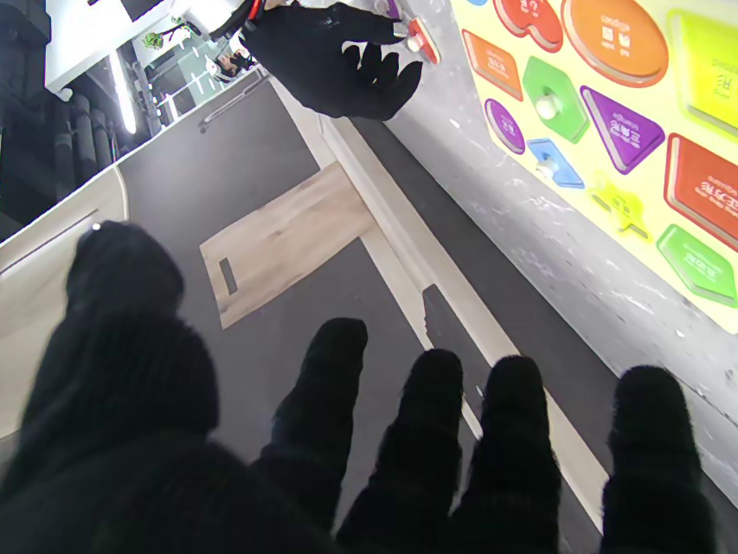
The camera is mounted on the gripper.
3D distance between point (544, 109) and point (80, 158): 3776 mm
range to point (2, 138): 2885 mm
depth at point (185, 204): 971 mm
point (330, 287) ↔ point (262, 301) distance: 123 mm
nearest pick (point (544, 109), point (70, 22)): Point (544, 109)
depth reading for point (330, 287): 733 mm
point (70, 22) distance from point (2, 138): 1079 mm
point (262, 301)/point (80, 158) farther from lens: Point (80, 158)
